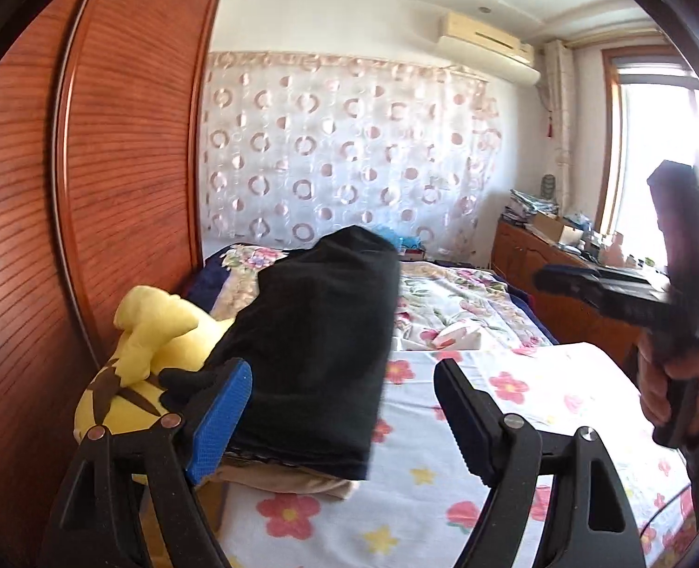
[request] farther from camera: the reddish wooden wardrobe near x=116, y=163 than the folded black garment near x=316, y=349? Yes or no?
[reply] yes
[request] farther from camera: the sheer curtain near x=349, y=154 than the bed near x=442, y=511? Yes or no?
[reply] yes
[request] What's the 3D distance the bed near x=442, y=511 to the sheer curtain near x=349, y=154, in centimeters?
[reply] 198.3
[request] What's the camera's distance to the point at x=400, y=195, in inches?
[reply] 77.7
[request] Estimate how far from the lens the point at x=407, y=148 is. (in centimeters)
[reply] 183.5
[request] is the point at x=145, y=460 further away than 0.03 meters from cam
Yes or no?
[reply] yes
